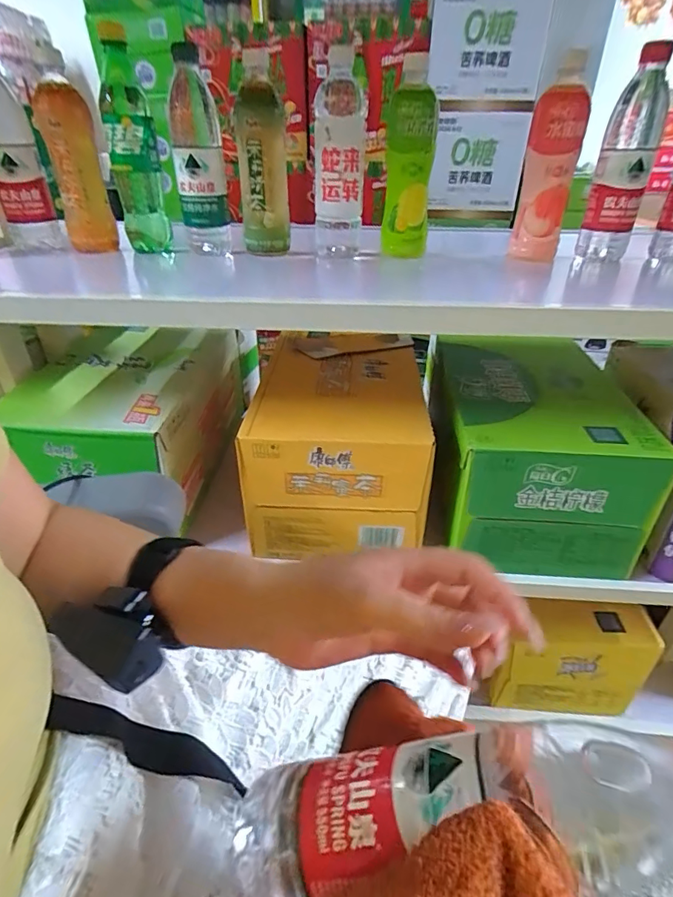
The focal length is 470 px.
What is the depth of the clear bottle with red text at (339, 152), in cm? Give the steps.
Endpoints: (340, 44), (339, 258)
True span ≈ 26.8 cm
Span in pixels = √((340 - 339)² + (258 - 44)²) = 214 px
Depth = focal length × true span / span in pixels = 470 × 26.8 / 214 = 58.9 cm
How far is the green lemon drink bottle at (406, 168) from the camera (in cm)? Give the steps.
Endpoints: (419, 53), (402, 258)
True span ≈ 26.0 cm
Span in pixels = √((419 - 402)² + (258 - 53)²) = 206 px
Depth = focal length × true span / span in pixels = 470 × 26.0 / 206 = 59.3 cm
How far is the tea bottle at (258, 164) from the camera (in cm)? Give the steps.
Endpoints: (256, 48), (266, 255)
True span ≈ 26.4 cm
Span in pixels = √((266 - 256)² + (255 - 48)²) = 207 px
Depth = focal length × true span / span in pixels = 470 × 26.4 / 207 = 59.9 cm
